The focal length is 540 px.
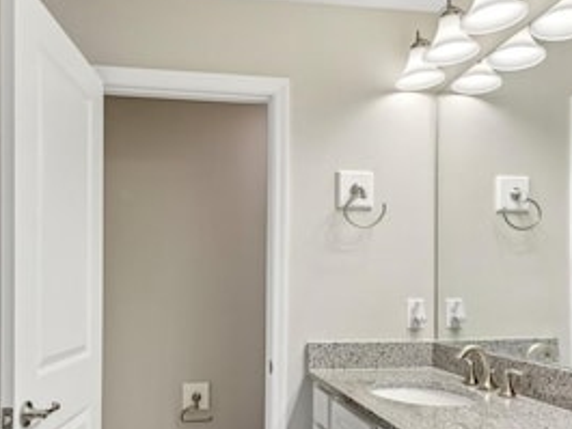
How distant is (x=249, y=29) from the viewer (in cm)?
226

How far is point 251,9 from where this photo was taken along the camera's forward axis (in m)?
2.27

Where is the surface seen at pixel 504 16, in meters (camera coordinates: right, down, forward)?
(0.64, -0.56, 1.77)

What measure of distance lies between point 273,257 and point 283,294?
0.15 metres

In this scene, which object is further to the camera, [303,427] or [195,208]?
[195,208]

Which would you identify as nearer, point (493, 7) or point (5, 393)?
point (5, 393)

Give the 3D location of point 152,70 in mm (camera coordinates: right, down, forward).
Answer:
(-520, -525, 2134)

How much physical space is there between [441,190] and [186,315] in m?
1.48

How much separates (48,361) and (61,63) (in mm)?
881

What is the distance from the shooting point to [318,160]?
2.21m

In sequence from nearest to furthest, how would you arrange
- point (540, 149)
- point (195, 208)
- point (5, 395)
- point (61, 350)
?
point (5, 395) → point (61, 350) → point (540, 149) → point (195, 208)

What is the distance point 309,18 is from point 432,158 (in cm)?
75

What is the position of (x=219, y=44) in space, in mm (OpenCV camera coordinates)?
(-274, -638, 2227)

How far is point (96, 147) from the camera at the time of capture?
1944mm

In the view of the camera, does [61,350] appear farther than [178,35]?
No

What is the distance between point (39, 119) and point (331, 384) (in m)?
1.22

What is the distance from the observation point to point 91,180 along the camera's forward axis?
6.17ft

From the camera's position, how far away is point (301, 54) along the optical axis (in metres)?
2.28

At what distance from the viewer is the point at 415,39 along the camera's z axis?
91.2 inches

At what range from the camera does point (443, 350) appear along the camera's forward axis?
210cm

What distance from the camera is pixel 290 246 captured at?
2125 mm

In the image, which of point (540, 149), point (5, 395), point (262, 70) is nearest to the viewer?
point (5, 395)

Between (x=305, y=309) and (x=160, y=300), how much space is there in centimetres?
108
